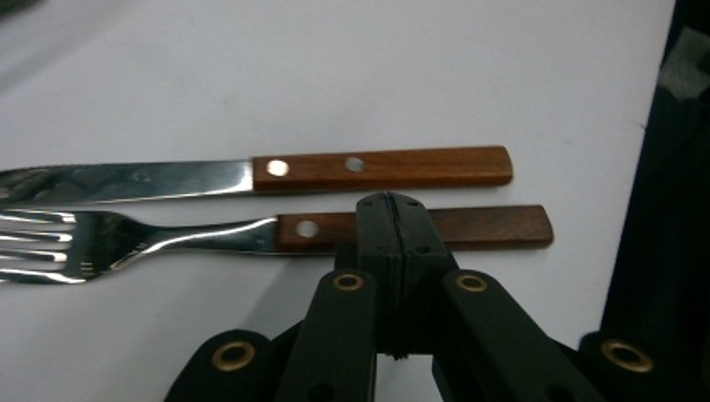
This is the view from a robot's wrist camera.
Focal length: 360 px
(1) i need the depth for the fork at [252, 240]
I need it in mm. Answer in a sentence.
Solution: The fork at [252, 240] is at a depth of 121 millimetres.
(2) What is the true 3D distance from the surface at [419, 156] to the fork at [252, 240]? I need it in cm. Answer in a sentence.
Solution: In the real scene, the surface at [419, 156] and the fork at [252, 240] are separated by 6.7 centimetres, point to point.
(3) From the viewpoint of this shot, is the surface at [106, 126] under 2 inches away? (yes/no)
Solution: No.
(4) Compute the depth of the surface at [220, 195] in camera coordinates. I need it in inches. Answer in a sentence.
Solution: In camera coordinates, the surface at [220, 195] has a depth of 5.1 inches.
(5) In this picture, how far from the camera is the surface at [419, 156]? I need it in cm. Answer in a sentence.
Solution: The camera sees the surface at [419, 156] at a depth of 13.7 centimetres.
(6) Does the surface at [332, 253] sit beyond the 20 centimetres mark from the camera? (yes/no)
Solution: No.
